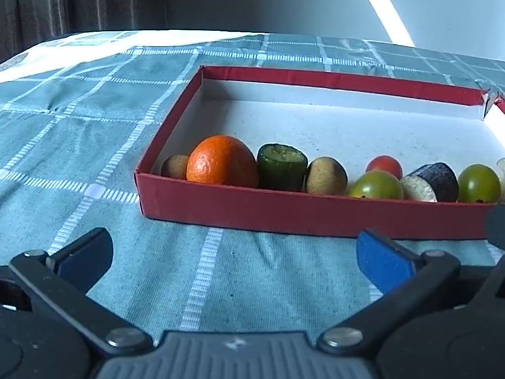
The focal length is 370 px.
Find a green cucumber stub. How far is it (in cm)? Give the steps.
Pixel: (280, 164)
Opposite edges: (257, 165), (306, 169)
Span in pixels = √((306 - 257)² + (169 - 165)²) = 49 px
True span ≈ 2.9 cm
Depth = focal length · true span / span in pixels = 370 · 2.9 / 49 = 21.9 cm
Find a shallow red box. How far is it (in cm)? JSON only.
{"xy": [346, 116], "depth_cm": 32.8}
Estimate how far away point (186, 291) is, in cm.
16.7
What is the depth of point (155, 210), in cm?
20.8
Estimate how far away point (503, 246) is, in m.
0.12
